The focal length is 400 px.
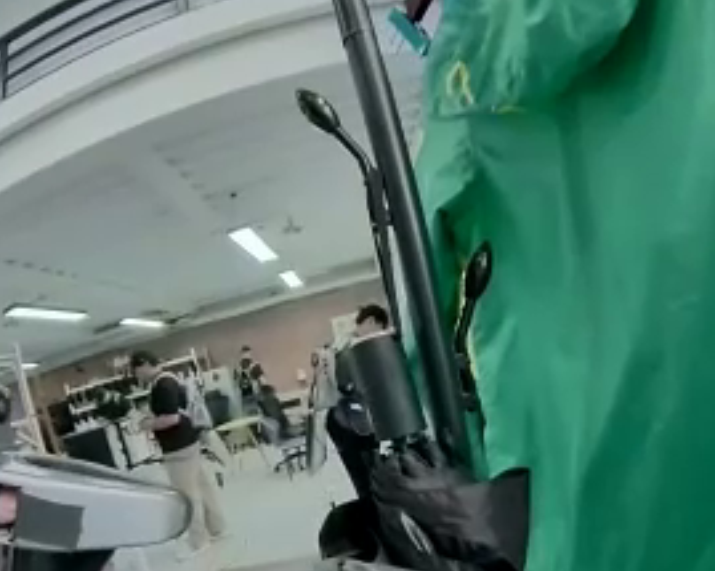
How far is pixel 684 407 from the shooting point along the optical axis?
7.37 inches

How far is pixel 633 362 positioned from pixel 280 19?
7.308 ft

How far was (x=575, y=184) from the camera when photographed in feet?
0.928

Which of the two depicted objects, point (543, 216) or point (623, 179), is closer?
point (623, 179)

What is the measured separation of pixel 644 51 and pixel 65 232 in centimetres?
368.1

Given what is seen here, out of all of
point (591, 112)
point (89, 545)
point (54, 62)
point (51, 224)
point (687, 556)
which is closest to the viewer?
point (89, 545)

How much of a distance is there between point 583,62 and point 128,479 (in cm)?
33.7

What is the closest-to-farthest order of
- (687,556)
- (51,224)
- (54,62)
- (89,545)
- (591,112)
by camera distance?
1. (89,545)
2. (687,556)
3. (591,112)
4. (54,62)
5. (51,224)

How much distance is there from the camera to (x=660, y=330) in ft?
0.674

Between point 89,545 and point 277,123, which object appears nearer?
point 89,545

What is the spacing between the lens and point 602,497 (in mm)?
246

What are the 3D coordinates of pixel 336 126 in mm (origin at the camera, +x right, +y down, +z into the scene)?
(-14, -112, 281)

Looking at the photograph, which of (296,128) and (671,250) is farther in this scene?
(296,128)

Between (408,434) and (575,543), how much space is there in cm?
20.9

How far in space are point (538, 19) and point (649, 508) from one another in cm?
31.6

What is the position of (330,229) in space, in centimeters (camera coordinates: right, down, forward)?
(-25.1, -53.6, 386.8)

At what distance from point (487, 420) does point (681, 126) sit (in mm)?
297

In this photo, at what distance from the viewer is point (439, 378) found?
0.256m

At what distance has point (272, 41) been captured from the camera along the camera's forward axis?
1.910 meters

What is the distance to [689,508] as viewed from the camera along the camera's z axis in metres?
0.177

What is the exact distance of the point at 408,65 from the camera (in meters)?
1.987

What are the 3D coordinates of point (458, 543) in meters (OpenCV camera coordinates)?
(0.047, 0.115, 0.155)

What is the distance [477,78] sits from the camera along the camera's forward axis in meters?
0.296
